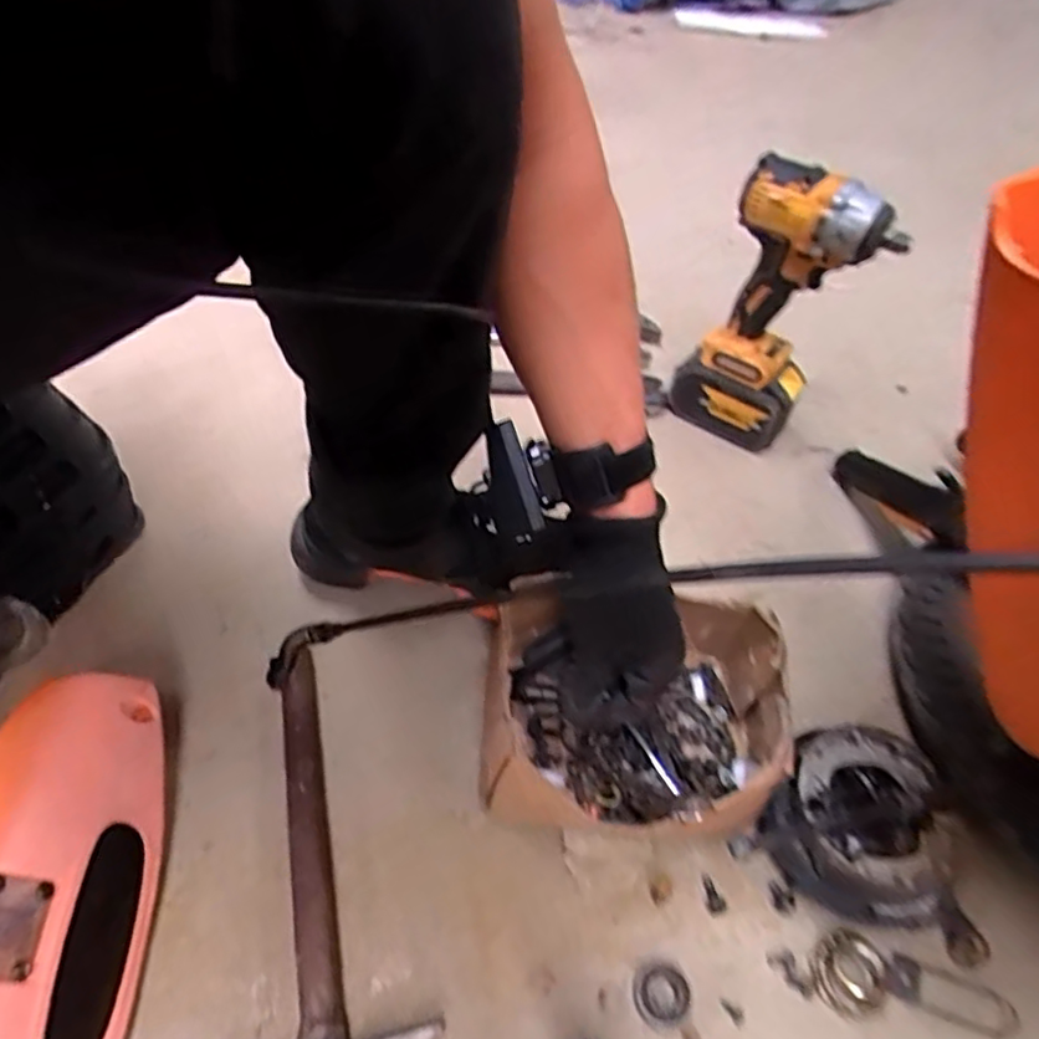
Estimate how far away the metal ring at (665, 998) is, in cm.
42.9
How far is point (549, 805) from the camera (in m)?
0.454
